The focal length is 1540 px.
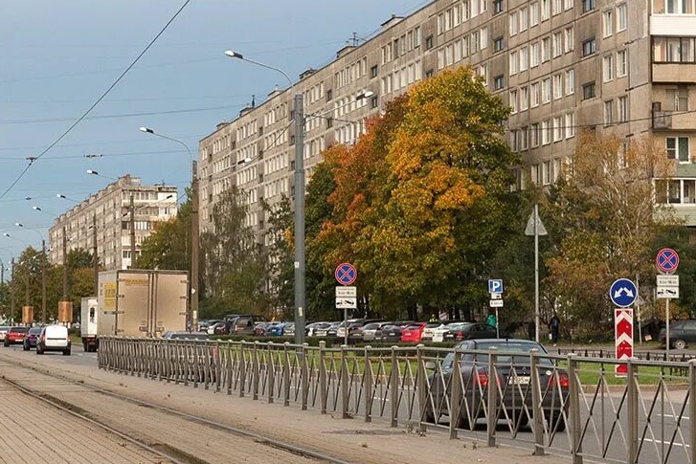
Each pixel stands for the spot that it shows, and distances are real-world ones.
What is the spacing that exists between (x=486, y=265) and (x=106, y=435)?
2200 inches

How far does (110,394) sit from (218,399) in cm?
360

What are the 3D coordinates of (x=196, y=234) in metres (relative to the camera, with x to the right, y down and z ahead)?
(-5.96, 0.11, 60.68)

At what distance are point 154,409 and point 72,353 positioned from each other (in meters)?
52.9

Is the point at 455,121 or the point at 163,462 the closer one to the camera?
the point at 163,462

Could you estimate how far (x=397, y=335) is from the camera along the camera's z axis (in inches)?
2958

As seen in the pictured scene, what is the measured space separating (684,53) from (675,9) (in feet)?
6.96

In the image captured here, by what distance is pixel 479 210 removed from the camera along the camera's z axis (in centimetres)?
7729

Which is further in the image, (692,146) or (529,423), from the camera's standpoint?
(692,146)

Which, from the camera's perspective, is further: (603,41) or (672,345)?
(603,41)

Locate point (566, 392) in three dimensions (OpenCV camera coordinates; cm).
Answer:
(250, 184, 1786)

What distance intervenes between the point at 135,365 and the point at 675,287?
721 inches

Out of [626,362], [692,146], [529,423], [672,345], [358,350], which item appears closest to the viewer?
[626,362]

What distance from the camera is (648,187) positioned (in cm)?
6581

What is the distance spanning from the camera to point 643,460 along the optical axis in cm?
1603

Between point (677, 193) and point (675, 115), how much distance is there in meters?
3.87

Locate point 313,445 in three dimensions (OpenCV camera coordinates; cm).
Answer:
(-45, 276, 2003)

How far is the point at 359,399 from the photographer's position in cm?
2513

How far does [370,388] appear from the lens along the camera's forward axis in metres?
24.4

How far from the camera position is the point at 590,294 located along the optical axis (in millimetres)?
65076

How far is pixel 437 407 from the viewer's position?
71.1 feet

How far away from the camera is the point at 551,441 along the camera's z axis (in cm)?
1831

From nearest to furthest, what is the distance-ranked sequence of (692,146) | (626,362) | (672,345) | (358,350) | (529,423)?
(626,362) → (529,423) → (358,350) → (672,345) → (692,146)
